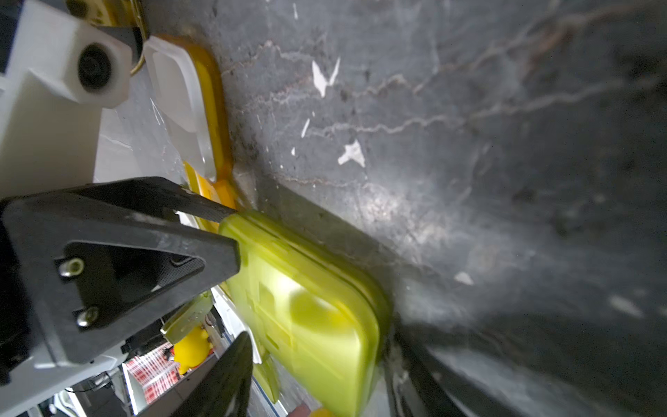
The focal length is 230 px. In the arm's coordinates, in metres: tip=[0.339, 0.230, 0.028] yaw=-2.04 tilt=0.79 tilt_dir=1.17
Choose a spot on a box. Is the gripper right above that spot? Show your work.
Box: at (306, 307)
Going straight down, the gripper lands at: (322, 342)
Gap right in the picture ≈ -0.009 m
Gap up in the picture ≈ 0.012 m
Picture right, in the arm's axes = (cos(yaw), sin(yaw)) = (cos(-2.04), sin(-2.04)) = (-0.452, -0.892)
Picture up, in the arm's axes = (-sin(yaw), cos(yaw)) = (0.892, -0.452)
Move = gap right · picture right + gap up · picture up = -0.009 · (-0.452, -0.892) + 0.012 · (0.892, -0.452) = (0.015, 0.003) m
Goal = tip + move = (0.339, 0.230) + (0.015, 0.003) = (0.354, 0.233) m
Distance to move = √(0.015² + 0.003²) = 0.015 m
Lined up (within 0.02 m)? 0.015 < 0.02, so yes
